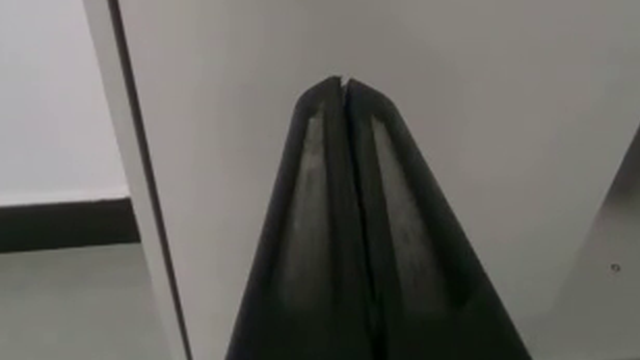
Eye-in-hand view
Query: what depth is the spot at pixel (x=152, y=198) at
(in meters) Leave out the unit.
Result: 0.293
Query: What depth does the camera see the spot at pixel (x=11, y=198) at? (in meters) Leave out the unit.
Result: 0.677
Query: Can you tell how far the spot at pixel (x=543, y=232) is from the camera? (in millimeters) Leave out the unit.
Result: 374
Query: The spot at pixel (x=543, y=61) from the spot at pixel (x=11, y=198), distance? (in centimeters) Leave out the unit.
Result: 57.1
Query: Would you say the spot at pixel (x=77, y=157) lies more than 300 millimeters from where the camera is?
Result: Yep
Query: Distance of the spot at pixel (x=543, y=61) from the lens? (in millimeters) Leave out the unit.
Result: 282
